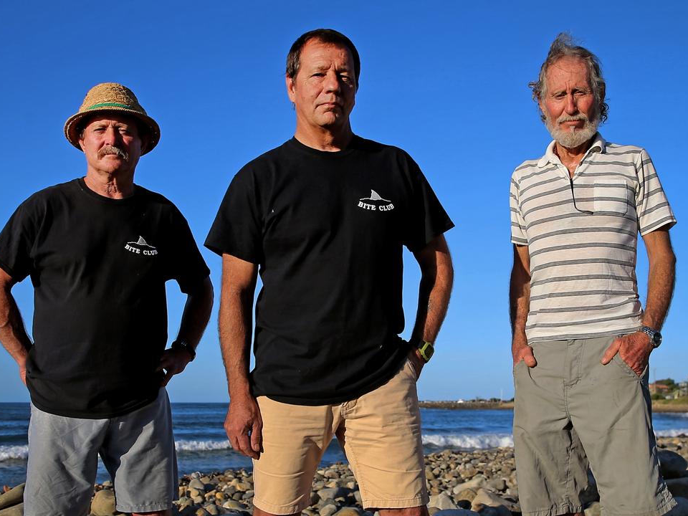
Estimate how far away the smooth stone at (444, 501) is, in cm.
748.4
